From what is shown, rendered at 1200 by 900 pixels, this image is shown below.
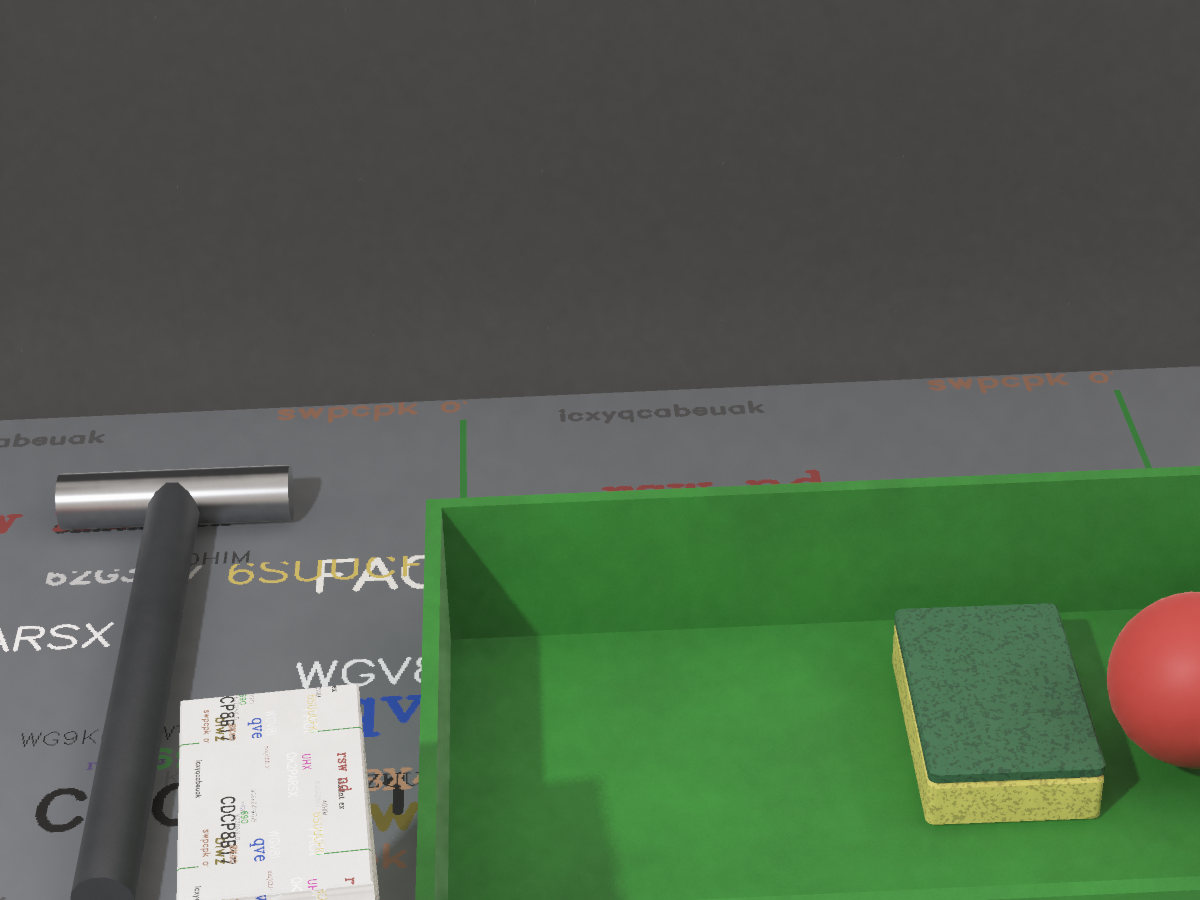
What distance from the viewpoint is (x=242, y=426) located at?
4.171 ft

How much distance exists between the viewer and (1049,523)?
109.4 cm

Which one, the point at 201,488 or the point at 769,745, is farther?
the point at 201,488

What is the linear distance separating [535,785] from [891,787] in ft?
0.481

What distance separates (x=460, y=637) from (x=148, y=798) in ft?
0.554

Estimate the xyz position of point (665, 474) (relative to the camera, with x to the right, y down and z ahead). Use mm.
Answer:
(32, 12, 1226)

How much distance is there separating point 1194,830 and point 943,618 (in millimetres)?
141

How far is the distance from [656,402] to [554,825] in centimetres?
32.5

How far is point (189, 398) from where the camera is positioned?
4.499 feet

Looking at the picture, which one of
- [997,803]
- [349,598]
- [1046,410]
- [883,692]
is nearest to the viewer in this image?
[997,803]

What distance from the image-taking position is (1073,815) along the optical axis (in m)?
1.005

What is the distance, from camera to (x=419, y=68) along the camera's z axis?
126.9 cm

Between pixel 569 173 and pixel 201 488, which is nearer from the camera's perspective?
pixel 201 488

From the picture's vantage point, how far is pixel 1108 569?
111.0 cm

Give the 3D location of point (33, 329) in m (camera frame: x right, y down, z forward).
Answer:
(-0.305, -0.065, 1.343)

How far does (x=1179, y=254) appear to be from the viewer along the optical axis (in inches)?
53.19

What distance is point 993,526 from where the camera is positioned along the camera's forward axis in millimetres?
1094
